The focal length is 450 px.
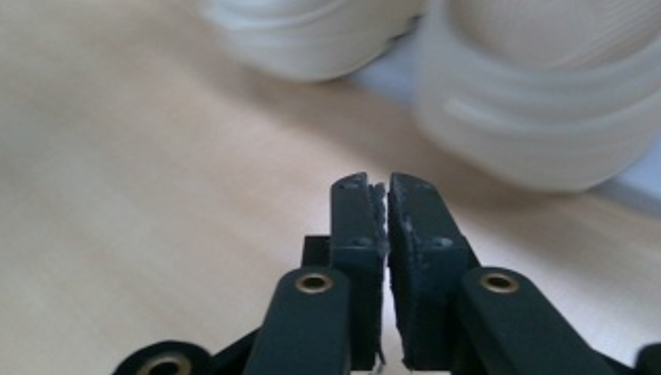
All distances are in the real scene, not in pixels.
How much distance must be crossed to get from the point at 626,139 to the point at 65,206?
0.235 m

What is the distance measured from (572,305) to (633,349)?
2.1 centimetres

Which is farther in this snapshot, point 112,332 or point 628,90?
point 112,332

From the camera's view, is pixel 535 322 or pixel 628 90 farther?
pixel 628 90

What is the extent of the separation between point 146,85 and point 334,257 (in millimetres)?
210

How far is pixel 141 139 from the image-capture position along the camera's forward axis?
23.0 cm

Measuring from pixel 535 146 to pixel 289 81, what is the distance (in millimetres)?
132

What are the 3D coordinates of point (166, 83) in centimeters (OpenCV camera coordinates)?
(-8.8, -5.6, 24.6)

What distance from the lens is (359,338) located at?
0.262 feet

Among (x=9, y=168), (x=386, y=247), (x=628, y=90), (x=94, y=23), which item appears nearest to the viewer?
(x=386, y=247)

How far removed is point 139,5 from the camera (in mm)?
286

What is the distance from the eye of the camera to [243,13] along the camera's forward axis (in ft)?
0.567

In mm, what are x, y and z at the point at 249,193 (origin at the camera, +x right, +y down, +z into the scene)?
(-35, 3, 200)

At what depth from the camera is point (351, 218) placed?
0.283ft

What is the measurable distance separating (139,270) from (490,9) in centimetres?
17.2

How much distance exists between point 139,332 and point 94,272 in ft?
0.128

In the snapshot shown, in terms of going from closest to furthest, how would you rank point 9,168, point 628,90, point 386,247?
1. point 386,247
2. point 628,90
3. point 9,168

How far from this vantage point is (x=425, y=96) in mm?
152

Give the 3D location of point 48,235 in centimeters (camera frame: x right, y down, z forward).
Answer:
(-13.2, 2.2, 21.3)

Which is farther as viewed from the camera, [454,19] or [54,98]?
[54,98]

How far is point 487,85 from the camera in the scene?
0.126 metres

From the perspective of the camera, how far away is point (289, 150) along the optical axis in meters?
0.206

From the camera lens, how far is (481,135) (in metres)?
0.137
